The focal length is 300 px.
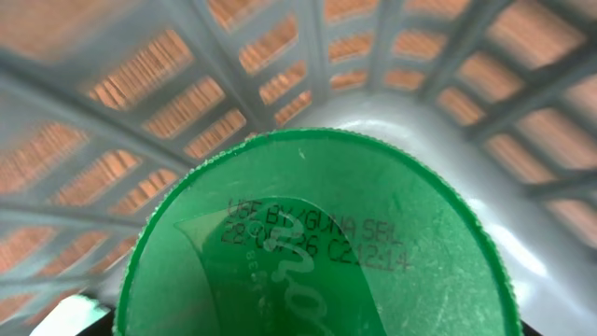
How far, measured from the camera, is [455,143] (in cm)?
14.5

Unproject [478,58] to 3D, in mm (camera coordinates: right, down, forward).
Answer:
(62, -39, 105)

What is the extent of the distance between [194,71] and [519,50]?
0.098 metres

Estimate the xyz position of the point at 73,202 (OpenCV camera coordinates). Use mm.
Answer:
(-74, 11, 97)

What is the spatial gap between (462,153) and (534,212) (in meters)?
0.040

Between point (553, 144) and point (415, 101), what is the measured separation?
0.192 ft

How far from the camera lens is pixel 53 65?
65 millimetres

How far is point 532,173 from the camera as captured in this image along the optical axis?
0.122 meters

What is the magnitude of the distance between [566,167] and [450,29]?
65 mm

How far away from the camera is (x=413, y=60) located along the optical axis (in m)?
0.123

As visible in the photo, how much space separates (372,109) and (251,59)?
0.259 feet

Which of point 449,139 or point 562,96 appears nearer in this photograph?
point 562,96

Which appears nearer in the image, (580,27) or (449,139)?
(580,27)

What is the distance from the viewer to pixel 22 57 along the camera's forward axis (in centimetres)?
6.0

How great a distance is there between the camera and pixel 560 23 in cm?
7.8

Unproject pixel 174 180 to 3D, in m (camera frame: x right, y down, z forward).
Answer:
(-0.052, 0.005, 0.125)

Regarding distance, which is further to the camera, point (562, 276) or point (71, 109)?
point (562, 276)

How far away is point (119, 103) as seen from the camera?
82 millimetres

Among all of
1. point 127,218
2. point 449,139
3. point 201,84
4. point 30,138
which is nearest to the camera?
point 30,138

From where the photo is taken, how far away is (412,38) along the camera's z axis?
112 millimetres

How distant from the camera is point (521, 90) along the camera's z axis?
100 millimetres

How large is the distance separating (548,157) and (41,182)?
167 mm

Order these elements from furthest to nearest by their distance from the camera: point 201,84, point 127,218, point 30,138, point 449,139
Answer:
point 449,139
point 127,218
point 201,84
point 30,138
